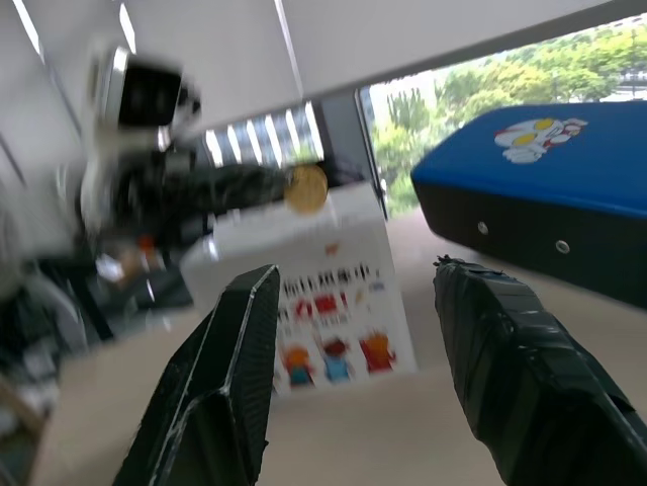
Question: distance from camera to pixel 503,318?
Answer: 6.9 cm

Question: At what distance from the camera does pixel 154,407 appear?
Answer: 6.1 cm

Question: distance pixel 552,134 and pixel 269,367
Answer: 43.6 cm

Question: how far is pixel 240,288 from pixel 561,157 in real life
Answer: 38.5 cm

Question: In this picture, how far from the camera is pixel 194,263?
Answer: 31.0 cm

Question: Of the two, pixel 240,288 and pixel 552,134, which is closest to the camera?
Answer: pixel 240,288

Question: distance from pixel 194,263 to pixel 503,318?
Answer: 27.2 cm

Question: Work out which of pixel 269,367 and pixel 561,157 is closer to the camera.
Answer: pixel 269,367

